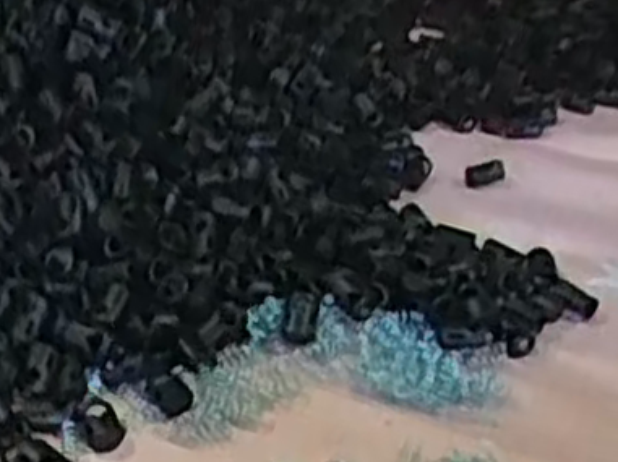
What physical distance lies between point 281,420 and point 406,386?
0.164 ft

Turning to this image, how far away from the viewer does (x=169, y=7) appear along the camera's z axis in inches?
21.60

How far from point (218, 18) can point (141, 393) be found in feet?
0.75

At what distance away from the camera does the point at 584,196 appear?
0.56 meters

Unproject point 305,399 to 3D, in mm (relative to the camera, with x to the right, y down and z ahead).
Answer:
(-1, 65, 433)

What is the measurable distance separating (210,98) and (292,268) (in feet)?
0.32

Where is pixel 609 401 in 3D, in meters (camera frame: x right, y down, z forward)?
(0.120, 0.068, 0.447)

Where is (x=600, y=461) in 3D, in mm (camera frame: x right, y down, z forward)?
(108, 86, 414)

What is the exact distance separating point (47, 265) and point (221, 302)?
0.07m

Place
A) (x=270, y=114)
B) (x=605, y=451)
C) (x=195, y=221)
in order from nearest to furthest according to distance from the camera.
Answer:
1. (x=605, y=451)
2. (x=195, y=221)
3. (x=270, y=114)

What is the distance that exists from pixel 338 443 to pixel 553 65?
12.72 inches

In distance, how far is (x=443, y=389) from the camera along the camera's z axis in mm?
432

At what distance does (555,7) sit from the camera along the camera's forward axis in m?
0.70

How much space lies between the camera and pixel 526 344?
46.7 centimetres

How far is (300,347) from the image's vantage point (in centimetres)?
45.2

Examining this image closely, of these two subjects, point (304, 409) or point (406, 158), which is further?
point (406, 158)

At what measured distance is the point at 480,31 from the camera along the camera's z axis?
676 mm

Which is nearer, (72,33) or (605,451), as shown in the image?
(605,451)

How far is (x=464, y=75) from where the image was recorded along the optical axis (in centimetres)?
63.1

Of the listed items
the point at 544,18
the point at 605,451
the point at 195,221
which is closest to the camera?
the point at 605,451

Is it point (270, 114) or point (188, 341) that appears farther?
point (270, 114)

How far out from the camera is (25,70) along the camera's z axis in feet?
1.56

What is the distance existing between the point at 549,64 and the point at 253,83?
0.653 feet
